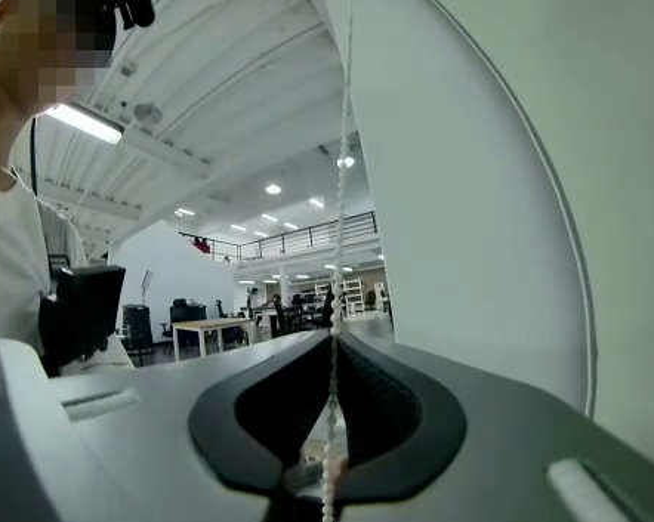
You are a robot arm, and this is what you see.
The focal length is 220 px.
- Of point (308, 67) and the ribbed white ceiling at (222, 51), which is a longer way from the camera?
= point (308, 67)
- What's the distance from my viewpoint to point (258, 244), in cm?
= 474.9
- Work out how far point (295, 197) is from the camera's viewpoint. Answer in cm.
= 378.9
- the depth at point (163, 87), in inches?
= 43.7
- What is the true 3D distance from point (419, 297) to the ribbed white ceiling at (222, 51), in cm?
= 170.0
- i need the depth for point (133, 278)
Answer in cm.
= 342.7
